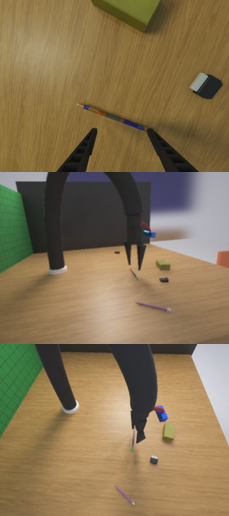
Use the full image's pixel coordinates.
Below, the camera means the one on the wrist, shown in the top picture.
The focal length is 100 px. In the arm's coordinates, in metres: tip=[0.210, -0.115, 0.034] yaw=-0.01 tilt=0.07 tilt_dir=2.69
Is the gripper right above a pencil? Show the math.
Pencil: pixel (114, 117)
Where the gripper would land: (121, 120)
Offset right in the picture ≈ -0.012 m
Offset up in the picture ≈ 0.004 m
Picture right, in the arm's axes = (cos(yaw), sin(yaw)) = (cos(-0.01), sin(-0.01)) = (1.000, -0.010)
Picture up, in the arm's axes = (-sin(yaw), cos(yaw)) = (0.010, 1.000)
Move = offset right * picture right + offset up * picture up = -0.012 * (1.000, -0.010) + 0.004 * (0.010, 1.000) = (-0.012, 0.004) m
Target = tip + move = (0.210, -0.115) + (-0.012, 0.004) = (0.198, -0.111) m
Distance to move = sqrt((-0.012)^2 + 0.004^2) = 0.013 m
Lined up (within 0.02 m)? 0.013 < 0.02, so yes
